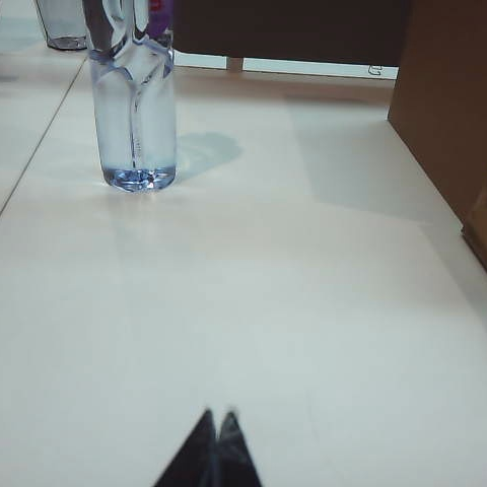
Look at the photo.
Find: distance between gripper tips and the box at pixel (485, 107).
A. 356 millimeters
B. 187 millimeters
A. 356 millimeters
